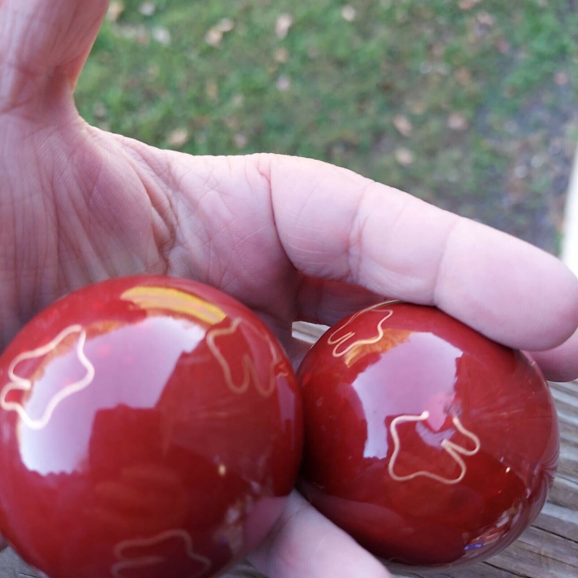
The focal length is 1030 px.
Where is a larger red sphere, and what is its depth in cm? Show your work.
Position in the image: (425, 436)
Edge pixels: (323, 337), (519, 531)
Size in pixels = sqrt((519 - 323)^2 + (531 - 337)^2) = 276 px
Physical size ≈ 4.9 cm
Depth = focal length * physical size / size in pixels = 1030 * 4.9 / 276 = 18.3 cm
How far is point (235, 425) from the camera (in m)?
0.164
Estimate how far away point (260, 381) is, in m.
0.170
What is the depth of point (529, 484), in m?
0.183
